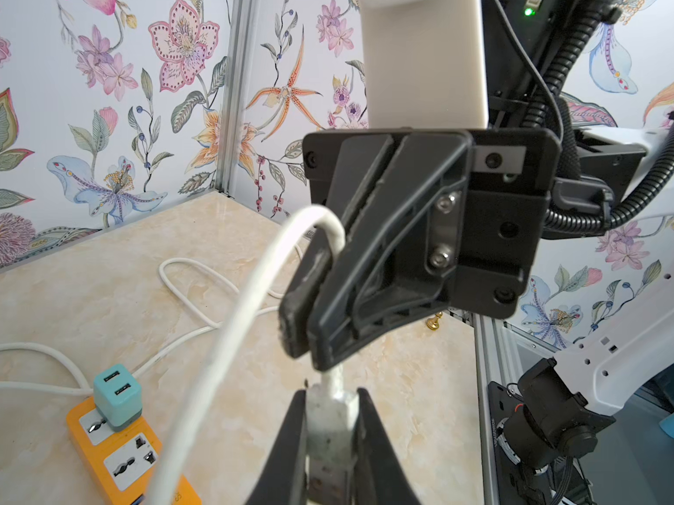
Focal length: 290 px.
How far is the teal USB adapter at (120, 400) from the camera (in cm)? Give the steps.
Actual size ≈ 5.6 cm
Edge pixels: (98, 374), (136, 419)
Apparent size = sqrt((136 - 98)^2 + (419 - 374)^2) = 59 px
Distance = focal length * actual size / apparent size = 290 * 5.6 / 59 = 27.5 cm
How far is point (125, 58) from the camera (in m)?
0.480
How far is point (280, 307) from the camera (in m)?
0.068
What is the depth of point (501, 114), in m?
0.152
